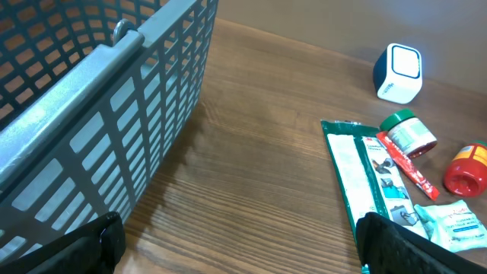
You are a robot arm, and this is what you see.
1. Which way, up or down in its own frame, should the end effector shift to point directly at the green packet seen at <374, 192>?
In the end effector's frame, the vertical direction toward the green packet seen at <374, 192> is down.
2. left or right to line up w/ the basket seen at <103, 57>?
To center on the basket seen at <103, 57>, the arm must translate left.
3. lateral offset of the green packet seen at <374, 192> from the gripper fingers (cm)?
I need to move sideways to line up with the green packet seen at <374, 192>, and the move is 22.4cm right.
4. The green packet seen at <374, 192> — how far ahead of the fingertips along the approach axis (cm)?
Along the tool axis, the green packet seen at <374, 192> sits beyond the tool tip by 26.6cm.
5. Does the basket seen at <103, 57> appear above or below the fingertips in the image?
In the image, the basket seen at <103, 57> is above the fingertips.
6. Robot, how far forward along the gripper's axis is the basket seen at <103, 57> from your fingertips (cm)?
Along the tool axis, the basket seen at <103, 57> sits beyond the tool tip by 6.0cm.
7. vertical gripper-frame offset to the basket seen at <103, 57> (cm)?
From the hand camera's perspective, the basket seen at <103, 57> is offset from the gripper centerline by 5.4cm up.
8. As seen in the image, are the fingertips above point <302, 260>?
Yes.
